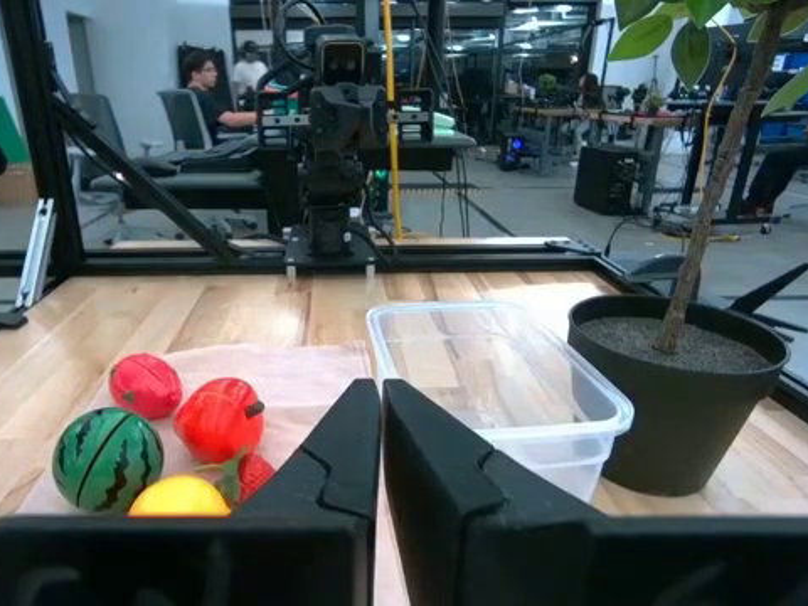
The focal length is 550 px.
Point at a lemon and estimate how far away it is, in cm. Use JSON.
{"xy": [182, 495], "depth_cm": 28.5}
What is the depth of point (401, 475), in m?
0.087
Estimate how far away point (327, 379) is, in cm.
48.3
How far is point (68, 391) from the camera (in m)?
0.472
